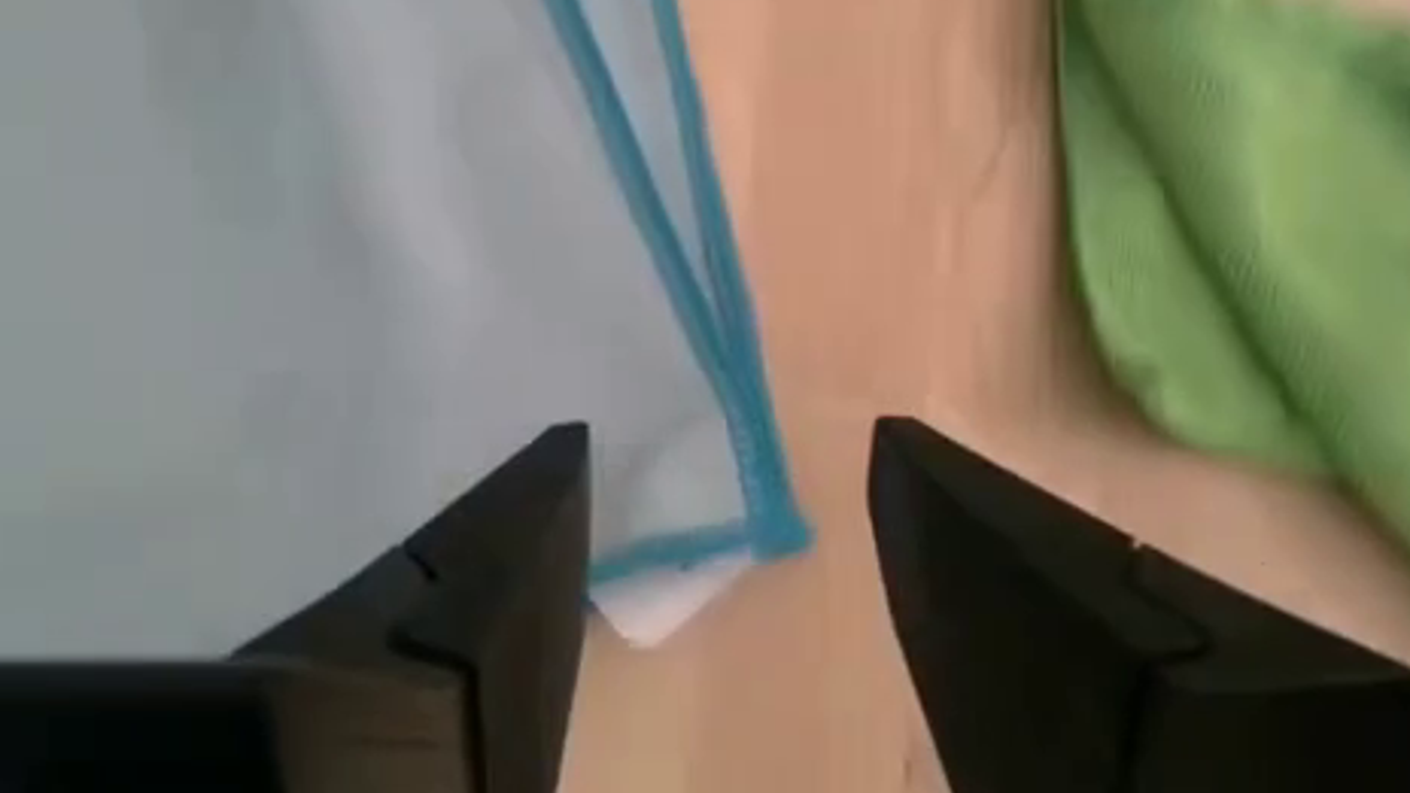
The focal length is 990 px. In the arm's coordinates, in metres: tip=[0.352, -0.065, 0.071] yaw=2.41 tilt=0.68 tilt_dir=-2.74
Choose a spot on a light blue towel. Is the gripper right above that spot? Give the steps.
Light blue towel: at (192, 205)
Spot straight below the gripper: (546, 488)
Offset right in the image ≈ -0.066 m
Offset up in the image ≈ 0.047 m
Image right, in the arm's axes = (cos(yaw), sin(yaw)) = (cos(2.41), sin(2.41)) = (-0.744, 0.668)
Image up, in the arm's axes = (-sin(yaw), cos(yaw)) = (-0.668, -0.744)
Move = offset right * image right + offset up * image up = -0.066 * (-0.744, 0.668) + 0.047 * (-0.668, -0.744) = (0.018, -0.079) m
Goal = tip + move = (0.352, -0.065) + (0.018, -0.079) = (0.370, -0.144) m
Distance to move = sqrt(0.018^2 + (-0.079)^2) = 0.081 m
Lined up (within 0.02 m)? 0.081 >= 0.02, so no
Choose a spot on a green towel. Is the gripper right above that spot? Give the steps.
Green towel: at (1335, 165)
Spot straight below the gripper: (546, 488)
Offset right in the image ≈ 0.183 m
Offset up in the image ≈ 0.077 m
Image right, in the arm's axes = (cos(yaw), sin(yaw)) = (cos(2.41), sin(2.41)) = (-0.744, 0.668)
Image up, in the arm's axes = (-sin(yaw), cos(yaw)) = (-0.668, -0.744)
Move = offset right * image right + offset up * image up = 0.183 * (-0.744, 0.668) + 0.077 * (-0.668, -0.744) = (-0.188, 0.065) m
Goal = tip + move = (0.352, -0.065) + (-0.188, 0.065) = (0.164, 0.000) m
Distance to move = sqrt((-0.188)^2 + 0.065^2) = 0.199 m
Lined up (within 0.02 m)? 0.199 >= 0.02, so no
